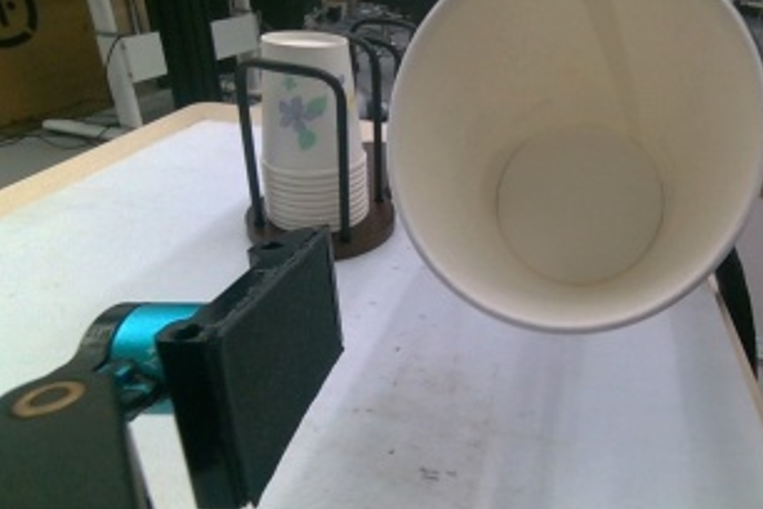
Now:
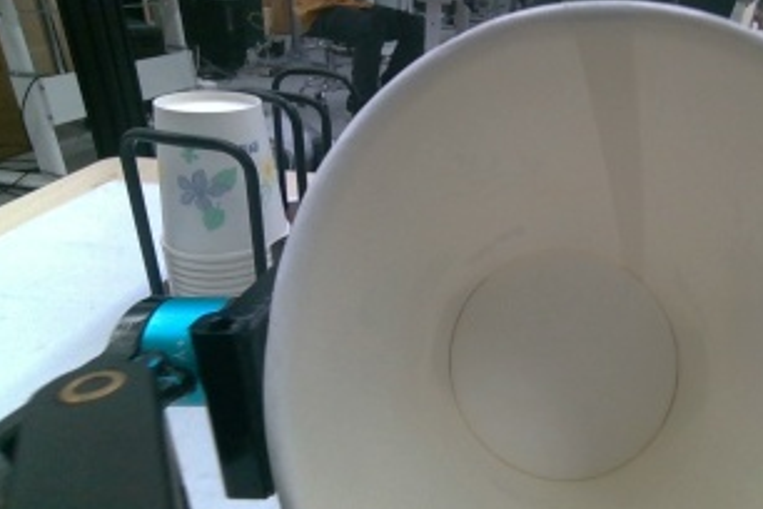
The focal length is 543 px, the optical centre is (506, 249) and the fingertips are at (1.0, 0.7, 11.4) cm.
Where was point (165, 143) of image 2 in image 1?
[272, 71]
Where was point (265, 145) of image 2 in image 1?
[350, 80]
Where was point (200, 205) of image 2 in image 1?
[296, 128]
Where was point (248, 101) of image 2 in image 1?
[335, 40]
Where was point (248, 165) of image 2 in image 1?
[338, 92]
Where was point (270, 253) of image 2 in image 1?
[352, 173]
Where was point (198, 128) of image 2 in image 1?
[297, 59]
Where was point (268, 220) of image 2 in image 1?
[351, 143]
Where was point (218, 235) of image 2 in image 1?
[310, 155]
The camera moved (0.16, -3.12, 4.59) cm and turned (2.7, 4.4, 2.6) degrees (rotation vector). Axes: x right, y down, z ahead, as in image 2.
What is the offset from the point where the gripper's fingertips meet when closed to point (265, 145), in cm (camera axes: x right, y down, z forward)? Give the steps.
Match in image 1: (350, 80)
Lens distortion: small
Corrected for the turn = (350, 80) rotated by (-2.7, -4.4, -2.6) degrees = (299, 112)
Disparity in x = 299 - 265 = 34 px
Pixels from centre = 299 - 506 = -207 px
Depth = (focal length * move right - pixels from centre * move ahead) / disparity = (543 * 0.16 - (-207) * 4.59) / 34 = (86.88 - (-950.13)) / 34 = 1037.01 / 34 = 30.5 cm
Right of the camera = (x - centre x) * depth / focal length = (265 - 506) * 30.5 / 543 = -13.5 cm
Down from the camera = (y - centre y) * depth / focal length = (145 - 249) * 30.5 / 543 = -5.8 cm
From the fingertips = (right, down, depth) - fingertips = (-13.5, -5.8, 30.5) - (1.0, 0.7, 11.4) = (-14.5, -6.5, 19.1) cm
Is that point where the fingertips would close? no
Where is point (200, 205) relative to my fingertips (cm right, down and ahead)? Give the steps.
Match in image 1: (296, 128)
Lens distortion: small
Corrected for the turn = (296, 128) rotated by (-2.7, -4.4, -2.6) degrees = (244, 162)
Disparity in x = 244 - 200 = 44 px
Pixels from centre = 244 - 506 = -262 px
Depth = (focal length * move right - pixels from centre * move ahead) / disparity = (543 * 0.16 - (-262) * 4.59) / 44 = (86.88 - (-1202.58)) / 44 = 1289.46 / 44 = 29.3 cm
Right of the camera = (x - centre x) * depth / focal length = (200 - 506) * 29.3 / 543 = -16.5 cm
Down from the camera = (y - centre y) * depth / focal length = (205 - 249) * 29.3 / 543 = -2.4 cm
From the fingertips = (right, down, depth) - fingertips = (-16.5, -2.4, 29.3) - (1.0, 0.7, 11.4) = (-17.5, -3.1, 17.9) cm
Is that point where the fingertips would close? no
